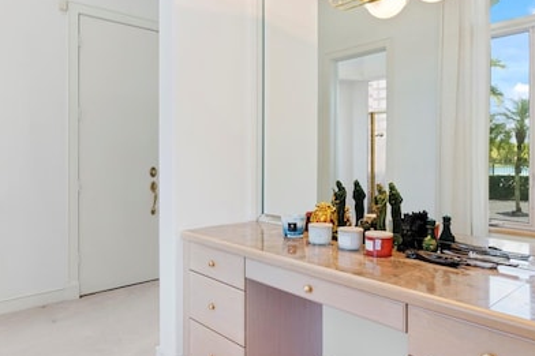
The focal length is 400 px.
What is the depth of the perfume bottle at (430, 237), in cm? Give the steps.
Opposite edges: (429, 219), (429, 251)
Real span ≈ 11.8 cm
Apparent span = 251 - 219 = 32 px
Depth = focal length · real span / apparent span = 400 · 11.8 / 32 = 147.5 cm
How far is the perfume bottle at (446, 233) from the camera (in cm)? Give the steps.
Opposite edges: (446, 215), (446, 249)
Real span ≈ 12.6 cm
Apparent span = 249 - 215 = 34 px
Depth = focal length · real span / apparent span = 400 · 12.6 / 34 = 148.2 cm
